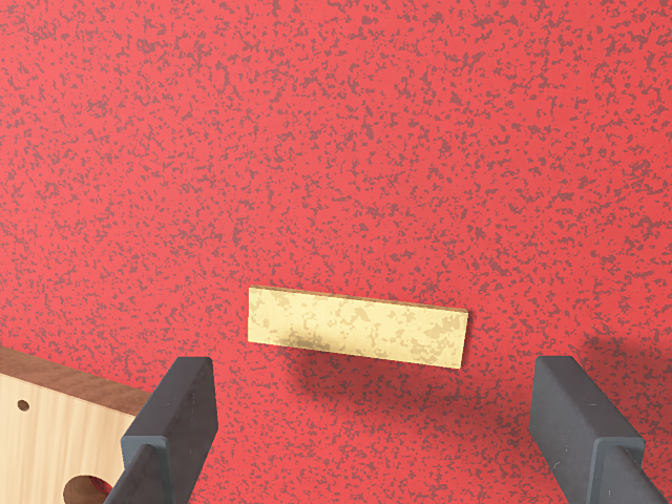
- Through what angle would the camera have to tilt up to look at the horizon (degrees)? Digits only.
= 72
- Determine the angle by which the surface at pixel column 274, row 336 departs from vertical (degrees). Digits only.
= 90
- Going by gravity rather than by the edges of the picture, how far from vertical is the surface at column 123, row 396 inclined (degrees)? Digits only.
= 0
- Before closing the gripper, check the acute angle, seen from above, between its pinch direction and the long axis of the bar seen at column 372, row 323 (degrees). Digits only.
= 5
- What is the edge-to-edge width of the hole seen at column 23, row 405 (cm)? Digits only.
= 0.4
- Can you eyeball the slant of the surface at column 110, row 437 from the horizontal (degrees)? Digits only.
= 0
